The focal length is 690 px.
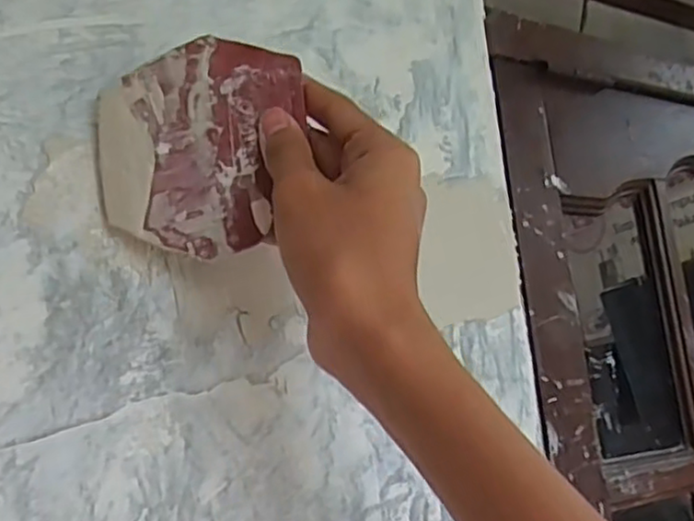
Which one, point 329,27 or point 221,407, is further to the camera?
point 329,27

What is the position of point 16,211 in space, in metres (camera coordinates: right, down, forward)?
(-0.144, -0.021, 0.299)

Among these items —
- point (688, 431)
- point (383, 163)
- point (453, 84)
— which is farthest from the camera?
point (688, 431)

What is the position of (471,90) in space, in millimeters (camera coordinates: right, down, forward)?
(82, -112, 454)

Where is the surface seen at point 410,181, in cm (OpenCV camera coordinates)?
(2.6, -3.2, 28.1)

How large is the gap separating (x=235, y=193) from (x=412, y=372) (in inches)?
4.87

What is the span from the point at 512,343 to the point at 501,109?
0.18 m

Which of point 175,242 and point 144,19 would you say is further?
point 144,19

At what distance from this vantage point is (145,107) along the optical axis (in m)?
0.32

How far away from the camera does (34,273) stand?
0.30 metres

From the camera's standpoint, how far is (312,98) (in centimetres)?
31.5

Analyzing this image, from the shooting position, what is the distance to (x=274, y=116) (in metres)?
0.31

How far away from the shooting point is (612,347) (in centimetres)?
52.9

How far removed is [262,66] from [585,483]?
356 mm

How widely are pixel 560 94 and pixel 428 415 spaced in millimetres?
383

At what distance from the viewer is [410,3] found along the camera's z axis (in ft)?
1.44

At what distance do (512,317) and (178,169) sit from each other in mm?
228

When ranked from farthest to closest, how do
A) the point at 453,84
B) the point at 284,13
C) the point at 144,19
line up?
the point at 453,84 → the point at 284,13 → the point at 144,19

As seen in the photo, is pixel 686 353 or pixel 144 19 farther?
pixel 686 353

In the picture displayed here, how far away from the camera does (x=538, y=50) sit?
0.55 m

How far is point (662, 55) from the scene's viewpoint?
2.693 feet

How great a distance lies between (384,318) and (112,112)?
16.5cm

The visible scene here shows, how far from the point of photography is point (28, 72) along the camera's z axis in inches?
12.33
